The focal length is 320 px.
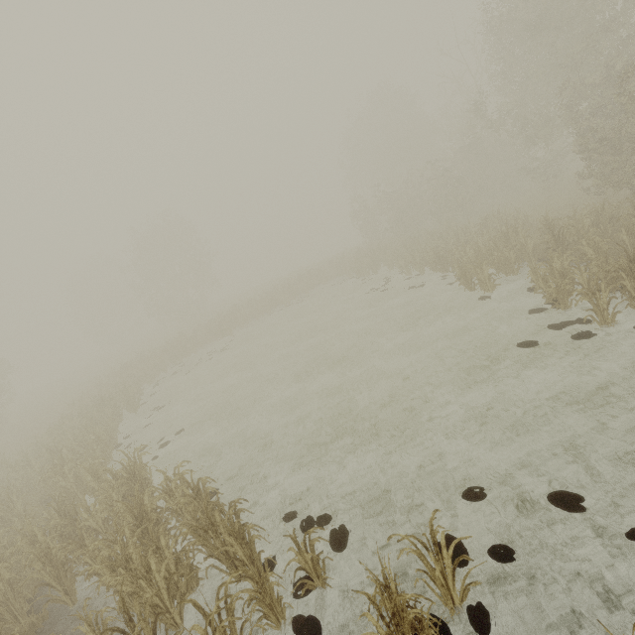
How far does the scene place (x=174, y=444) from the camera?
44.6ft

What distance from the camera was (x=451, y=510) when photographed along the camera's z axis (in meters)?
6.12

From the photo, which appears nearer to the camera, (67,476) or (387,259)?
(67,476)

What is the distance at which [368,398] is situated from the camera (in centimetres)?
1091

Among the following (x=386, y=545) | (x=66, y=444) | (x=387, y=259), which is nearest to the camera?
(x=386, y=545)

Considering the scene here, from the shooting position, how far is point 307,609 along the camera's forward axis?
18.0 ft

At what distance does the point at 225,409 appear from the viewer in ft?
48.6

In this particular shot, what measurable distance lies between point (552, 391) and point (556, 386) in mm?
207

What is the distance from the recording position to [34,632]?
709 cm

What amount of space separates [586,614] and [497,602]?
104 centimetres

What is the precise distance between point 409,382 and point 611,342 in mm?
5412

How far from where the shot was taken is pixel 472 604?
4.66 m

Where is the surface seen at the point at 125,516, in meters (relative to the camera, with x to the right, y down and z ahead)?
(-4.29, 4.45, 7.10)

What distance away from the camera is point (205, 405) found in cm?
1620

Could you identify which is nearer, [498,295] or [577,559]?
[577,559]

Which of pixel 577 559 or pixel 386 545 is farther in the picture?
pixel 386 545

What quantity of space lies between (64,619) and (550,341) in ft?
46.8

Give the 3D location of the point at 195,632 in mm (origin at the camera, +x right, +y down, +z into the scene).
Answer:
(-2230, 5779, 5824)

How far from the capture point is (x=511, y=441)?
702cm

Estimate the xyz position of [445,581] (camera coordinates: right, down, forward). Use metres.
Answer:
(1.78, 3.65, 4.39)

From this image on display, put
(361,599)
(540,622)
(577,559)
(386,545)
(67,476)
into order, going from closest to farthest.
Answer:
(540,622), (577,559), (361,599), (386,545), (67,476)
